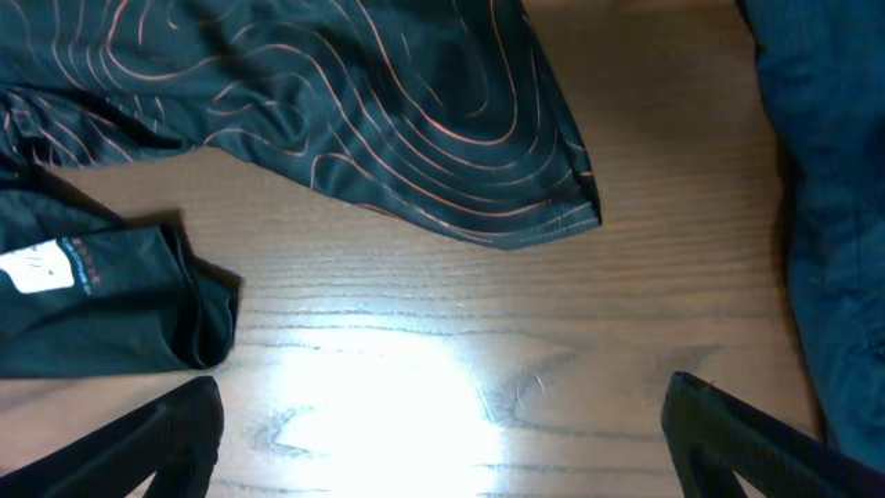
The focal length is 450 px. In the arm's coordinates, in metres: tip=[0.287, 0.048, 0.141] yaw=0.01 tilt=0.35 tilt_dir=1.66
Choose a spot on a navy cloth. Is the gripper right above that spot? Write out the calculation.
Navy cloth: at (830, 208)
Spot straight below the gripper: (446, 289)
Gap right in the picture ≈ 0.176 m
Gap up in the picture ≈ 0.047 m
Picture right, in the arm's axes = (cos(yaw), sin(yaw)) = (cos(0.01), sin(0.01)) = (1.000, 0.010)
Picture up, in the arm's axes = (-sin(yaw), cos(yaw)) = (-0.010, 1.000)
Move = gap right × picture right + gap up × picture up = 0.176 × (1.000, 0.010) + 0.047 × (-0.010, 1.000) = (0.176, 0.049) m
Target = tip + move = (0.287, 0.048) + (0.176, 0.049) = (0.463, 0.097) m
Distance to move = √(0.176² + 0.049²) = 0.183 m
Lined up (within 0.02 m)? 0.183 ≥ 0.02, so no
